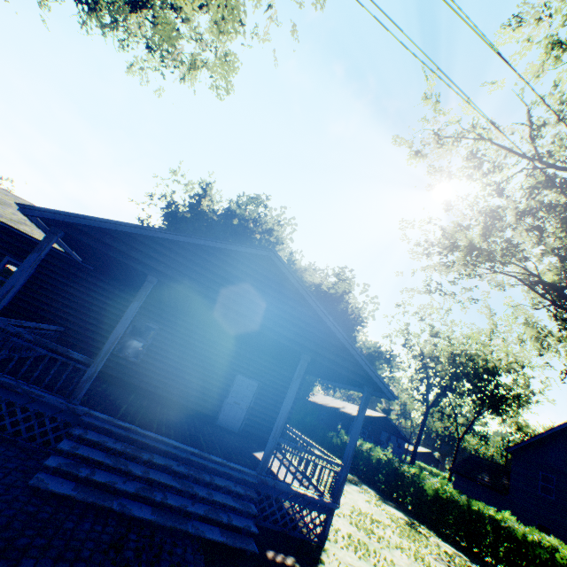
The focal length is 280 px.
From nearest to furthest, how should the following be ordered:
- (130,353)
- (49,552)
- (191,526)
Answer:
(49,552)
(191,526)
(130,353)

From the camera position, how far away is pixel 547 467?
22.8 metres

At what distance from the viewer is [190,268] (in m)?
8.02

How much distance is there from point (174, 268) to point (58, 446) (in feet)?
14.7

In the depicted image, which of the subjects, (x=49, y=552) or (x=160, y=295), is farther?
(x=160, y=295)

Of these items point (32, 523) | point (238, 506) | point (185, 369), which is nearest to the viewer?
point (32, 523)

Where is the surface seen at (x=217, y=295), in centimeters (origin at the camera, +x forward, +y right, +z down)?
(813, -189, 34)

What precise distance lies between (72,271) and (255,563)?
11.4 meters

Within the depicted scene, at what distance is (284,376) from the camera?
1350cm

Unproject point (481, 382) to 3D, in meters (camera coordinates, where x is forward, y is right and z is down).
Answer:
(44.84, 31.32, 15.63)

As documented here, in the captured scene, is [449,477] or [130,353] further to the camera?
[449,477]

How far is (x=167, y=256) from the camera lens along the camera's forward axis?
7.86 m

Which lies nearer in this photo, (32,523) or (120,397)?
(32,523)

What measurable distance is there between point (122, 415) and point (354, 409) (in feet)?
142

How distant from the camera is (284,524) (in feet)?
26.7

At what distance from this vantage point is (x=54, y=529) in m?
4.33

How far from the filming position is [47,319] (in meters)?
10.7

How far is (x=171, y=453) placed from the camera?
6.66 m

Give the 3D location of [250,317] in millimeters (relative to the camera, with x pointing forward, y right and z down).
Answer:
(8344, -978, 1004)

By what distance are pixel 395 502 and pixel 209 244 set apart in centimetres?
2128

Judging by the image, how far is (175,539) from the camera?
5344 mm

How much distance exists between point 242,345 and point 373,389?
6.17 m

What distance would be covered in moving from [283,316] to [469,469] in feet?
105
